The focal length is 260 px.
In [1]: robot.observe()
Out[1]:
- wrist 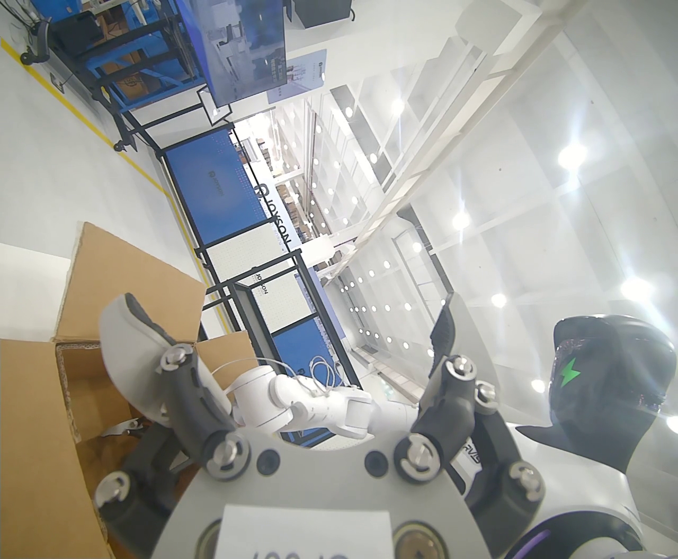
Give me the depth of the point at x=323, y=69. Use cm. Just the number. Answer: 329
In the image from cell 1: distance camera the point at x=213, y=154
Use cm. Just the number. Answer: 334
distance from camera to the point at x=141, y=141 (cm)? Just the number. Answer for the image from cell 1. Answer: 289
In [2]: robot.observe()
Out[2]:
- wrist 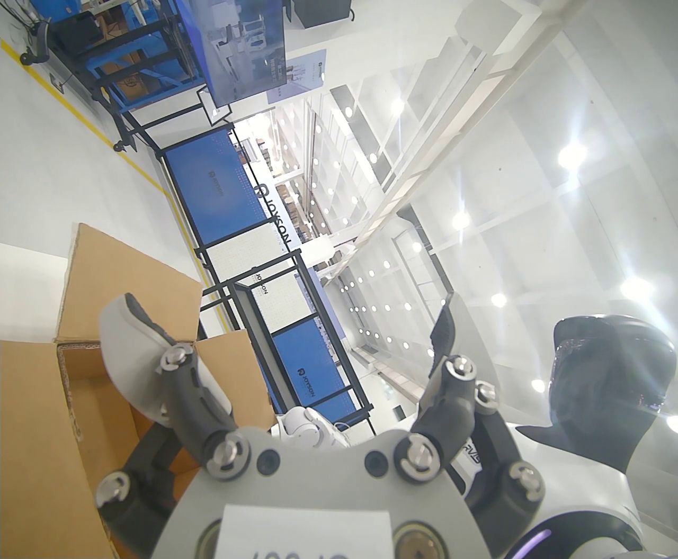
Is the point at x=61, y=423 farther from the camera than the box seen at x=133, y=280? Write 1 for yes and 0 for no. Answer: 0
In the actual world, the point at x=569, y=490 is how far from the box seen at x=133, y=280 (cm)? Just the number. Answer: 64
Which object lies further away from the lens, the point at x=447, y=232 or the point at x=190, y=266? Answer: point at x=447, y=232
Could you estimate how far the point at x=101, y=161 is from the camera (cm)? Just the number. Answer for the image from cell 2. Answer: 187
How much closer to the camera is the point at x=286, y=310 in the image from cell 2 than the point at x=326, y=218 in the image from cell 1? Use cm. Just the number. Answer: 280
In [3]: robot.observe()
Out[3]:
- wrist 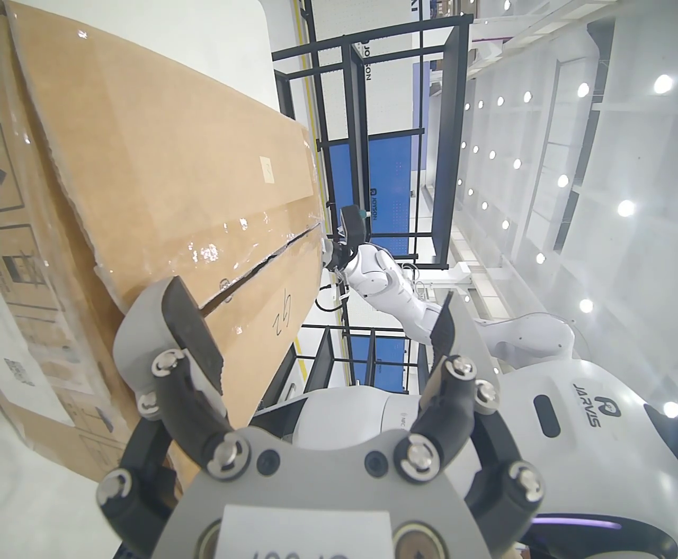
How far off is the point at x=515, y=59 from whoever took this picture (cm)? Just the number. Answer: 402
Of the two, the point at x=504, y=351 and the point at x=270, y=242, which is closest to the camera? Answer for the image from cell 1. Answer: point at x=270, y=242
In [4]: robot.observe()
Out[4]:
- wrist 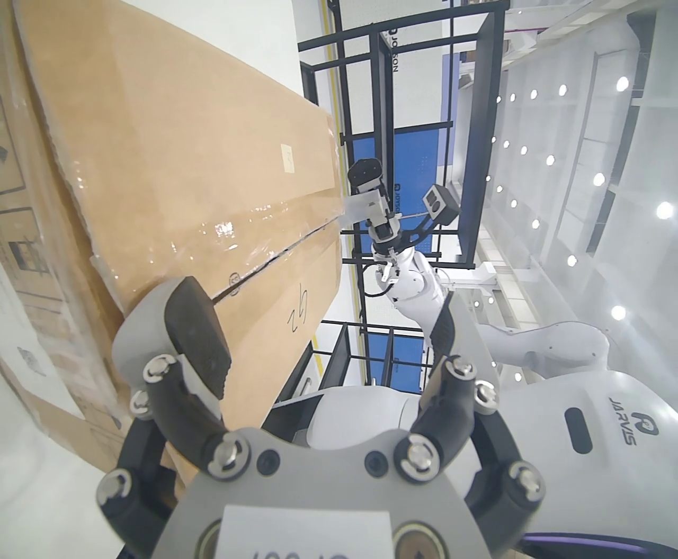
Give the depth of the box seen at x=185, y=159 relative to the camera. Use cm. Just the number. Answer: 11
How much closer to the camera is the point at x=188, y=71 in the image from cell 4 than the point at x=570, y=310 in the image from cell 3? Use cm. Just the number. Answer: 374
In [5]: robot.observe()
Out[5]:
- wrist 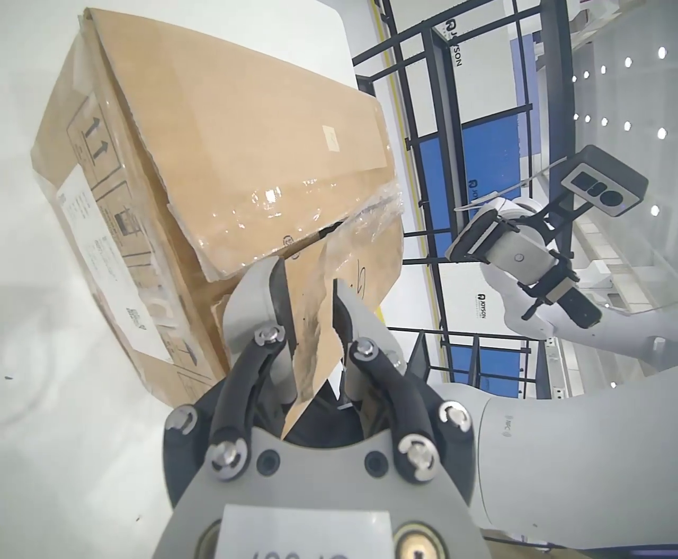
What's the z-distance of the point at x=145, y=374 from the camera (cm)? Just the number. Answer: 23
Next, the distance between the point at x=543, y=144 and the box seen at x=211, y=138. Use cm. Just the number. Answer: 326
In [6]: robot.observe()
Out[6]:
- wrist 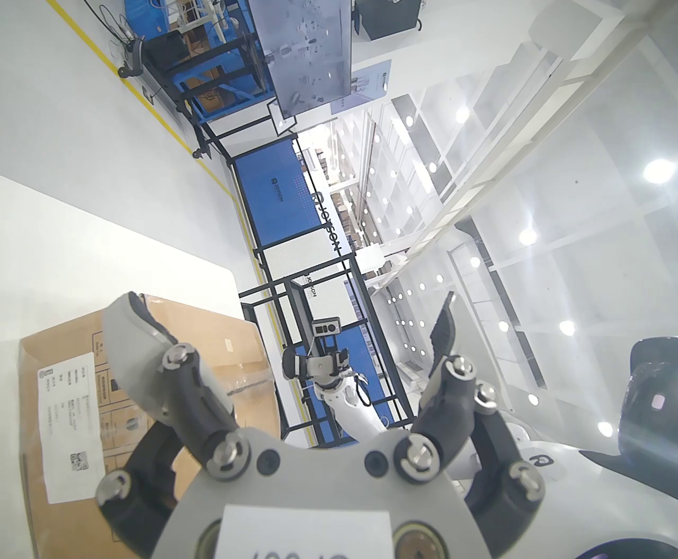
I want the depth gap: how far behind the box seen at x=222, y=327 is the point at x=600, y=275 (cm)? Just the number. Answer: 299
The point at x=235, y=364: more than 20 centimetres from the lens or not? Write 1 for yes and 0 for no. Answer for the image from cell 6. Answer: 1
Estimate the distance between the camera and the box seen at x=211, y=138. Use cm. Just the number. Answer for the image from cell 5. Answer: 12
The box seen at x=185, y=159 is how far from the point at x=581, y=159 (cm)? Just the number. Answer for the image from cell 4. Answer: 556
